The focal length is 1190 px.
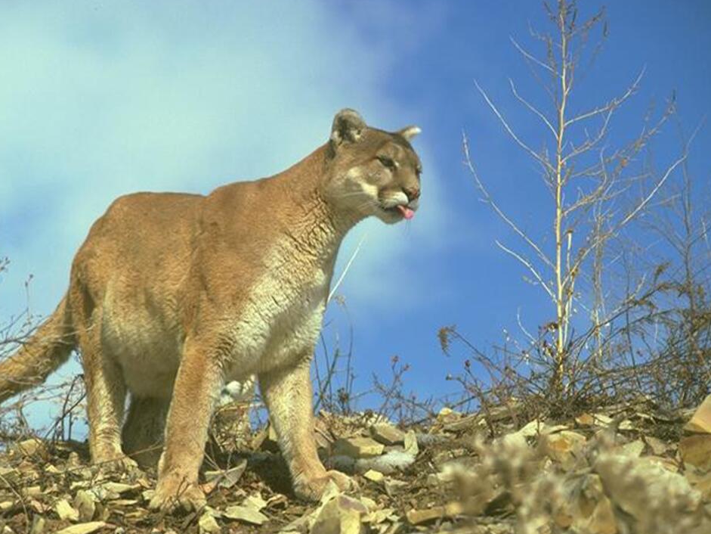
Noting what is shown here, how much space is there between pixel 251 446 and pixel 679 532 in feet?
17.9

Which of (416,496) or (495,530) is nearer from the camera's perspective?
(495,530)

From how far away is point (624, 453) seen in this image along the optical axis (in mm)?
7225

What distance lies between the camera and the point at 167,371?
8942 mm

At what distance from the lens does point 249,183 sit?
8.61 metres

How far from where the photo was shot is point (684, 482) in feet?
20.8

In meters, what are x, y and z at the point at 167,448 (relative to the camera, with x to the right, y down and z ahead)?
(-1.25, 1.20, 7.88)

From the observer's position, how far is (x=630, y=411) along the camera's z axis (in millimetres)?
9112

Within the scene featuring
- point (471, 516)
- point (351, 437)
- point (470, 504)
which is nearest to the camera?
point (470, 504)

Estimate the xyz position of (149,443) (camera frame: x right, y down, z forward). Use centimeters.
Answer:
(-164, 140, 946)

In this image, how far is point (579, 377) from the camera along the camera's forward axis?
918 centimetres

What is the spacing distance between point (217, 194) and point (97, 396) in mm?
1837

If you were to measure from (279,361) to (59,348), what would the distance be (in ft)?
8.21

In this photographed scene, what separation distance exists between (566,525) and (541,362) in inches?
130

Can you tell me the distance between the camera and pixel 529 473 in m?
4.35

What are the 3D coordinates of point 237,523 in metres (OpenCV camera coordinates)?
(-0.77, 1.67, 7.75)

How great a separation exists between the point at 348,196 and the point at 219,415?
264cm

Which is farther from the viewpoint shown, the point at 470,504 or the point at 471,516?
the point at 471,516

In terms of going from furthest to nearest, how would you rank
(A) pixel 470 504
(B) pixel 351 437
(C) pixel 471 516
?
(B) pixel 351 437 > (C) pixel 471 516 > (A) pixel 470 504

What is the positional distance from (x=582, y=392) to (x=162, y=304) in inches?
128

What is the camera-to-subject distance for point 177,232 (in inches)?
345

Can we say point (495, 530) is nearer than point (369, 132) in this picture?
Yes

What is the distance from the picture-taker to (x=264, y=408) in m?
9.50
